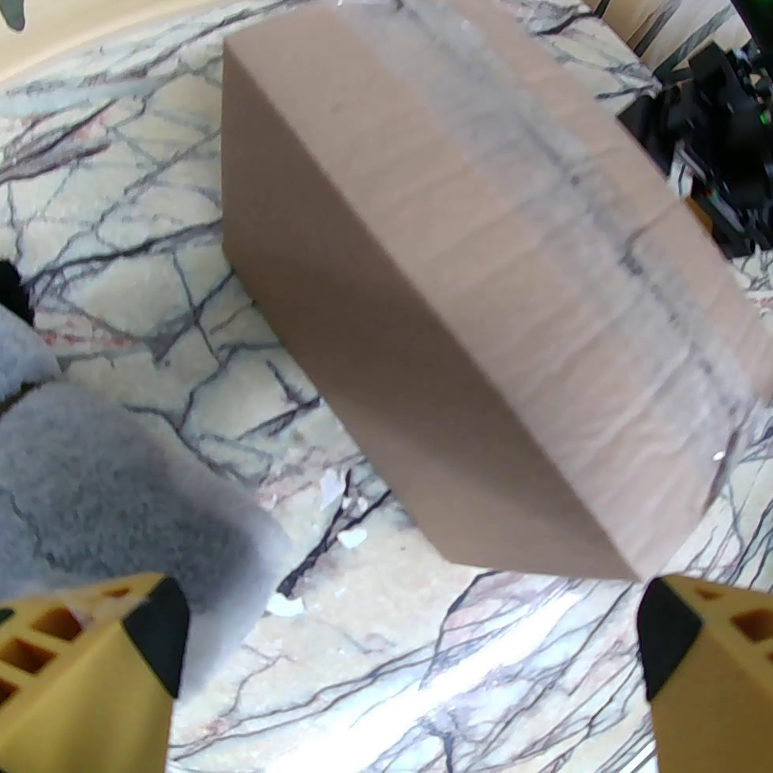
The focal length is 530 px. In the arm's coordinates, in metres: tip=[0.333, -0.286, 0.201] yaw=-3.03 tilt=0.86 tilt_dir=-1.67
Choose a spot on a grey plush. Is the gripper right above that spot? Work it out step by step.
Grey plush: pixel (75, 477)
Where the gripper would land: (302, 559)
Error right in the image ≈ -0.086 m
Error up in the image ≈ 0.023 m
Image right, in the arm's axes = (cos(yaw), sin(yaw)) = (cos(-3.03), sin(-3.03)) = (-0.994, -0.111)
Image up, in the arm's axes = (-sin(yaw), cos(yaw)) = (0.111, -0.994)
Move = error right × image right + error up × image up = -0.086 × (-0.994, -0.111) + 0.023 × (0.111, -0.994) = (0.088, -0.013) m
Goal = tip + move = (0.333, -0.286) + (0.088, -0.013) = (0.421, -0.299) m
Length of the move = √(0.088² + (-0.013)²) = 0.089 m
Lined up (within 0.02 m)? 0.089 ≥ 0.02, so no
